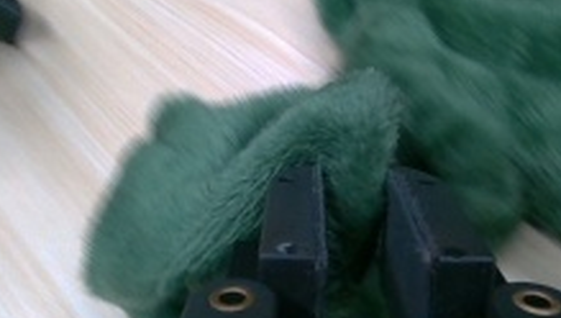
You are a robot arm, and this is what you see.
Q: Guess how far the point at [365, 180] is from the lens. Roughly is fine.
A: 0.10 m
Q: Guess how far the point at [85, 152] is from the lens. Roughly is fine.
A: 0.21 m
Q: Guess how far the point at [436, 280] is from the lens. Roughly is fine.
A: 0.07 m
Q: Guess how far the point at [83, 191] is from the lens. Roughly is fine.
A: 0.20 m
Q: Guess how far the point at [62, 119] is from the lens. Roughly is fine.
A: 0.22 m
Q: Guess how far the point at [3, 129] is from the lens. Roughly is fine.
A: 0.22 m
